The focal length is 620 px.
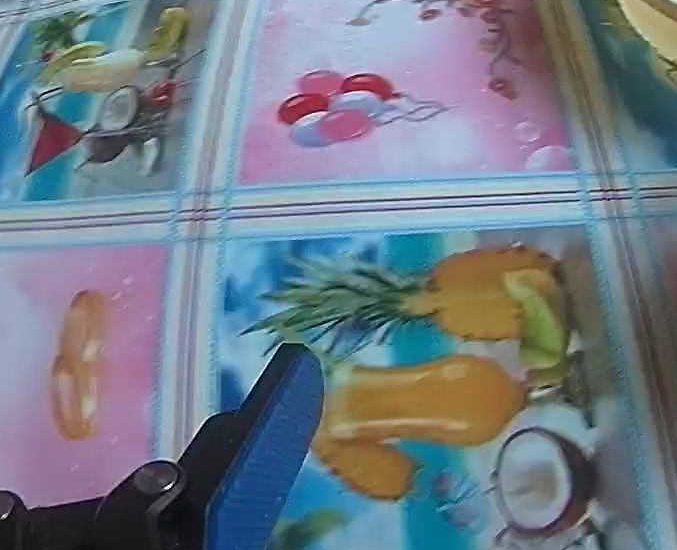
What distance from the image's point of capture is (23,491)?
18.7 cm

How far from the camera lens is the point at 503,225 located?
20.5cm

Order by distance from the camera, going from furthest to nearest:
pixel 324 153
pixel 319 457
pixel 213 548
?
pixel 324 153, pixel 319 457, pixel 213 548

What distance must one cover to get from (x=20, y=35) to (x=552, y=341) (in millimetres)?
310

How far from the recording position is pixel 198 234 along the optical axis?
219 mm

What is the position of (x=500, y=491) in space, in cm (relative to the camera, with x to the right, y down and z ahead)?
(4.4, 6.4, 16.9)

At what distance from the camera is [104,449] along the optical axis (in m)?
0.190

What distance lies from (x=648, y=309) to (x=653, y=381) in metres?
0.025

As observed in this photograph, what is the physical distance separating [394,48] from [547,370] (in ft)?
0.485

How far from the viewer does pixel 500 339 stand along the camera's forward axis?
18.8cm

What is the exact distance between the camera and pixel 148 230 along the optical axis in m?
0.223

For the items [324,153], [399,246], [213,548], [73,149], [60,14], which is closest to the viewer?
[213,548]

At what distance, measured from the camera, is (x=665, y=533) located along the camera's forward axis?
0.153 metres

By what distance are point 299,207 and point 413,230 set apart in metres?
0.042

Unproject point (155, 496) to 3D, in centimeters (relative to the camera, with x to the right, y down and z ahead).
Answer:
(-2.7, 3.1, 8.1)

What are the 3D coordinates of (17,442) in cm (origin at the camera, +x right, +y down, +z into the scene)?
(-11.8, 6.1, 19.4)

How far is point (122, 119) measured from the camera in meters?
0.250

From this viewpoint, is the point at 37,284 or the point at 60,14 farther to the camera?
the point at 60,14

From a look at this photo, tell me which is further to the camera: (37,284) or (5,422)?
(37,284)

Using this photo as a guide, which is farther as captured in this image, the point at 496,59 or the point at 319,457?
the point at 496,59

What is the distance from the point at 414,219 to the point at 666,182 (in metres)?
0.096

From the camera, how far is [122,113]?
252 millimetres

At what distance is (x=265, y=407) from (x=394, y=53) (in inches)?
7.37
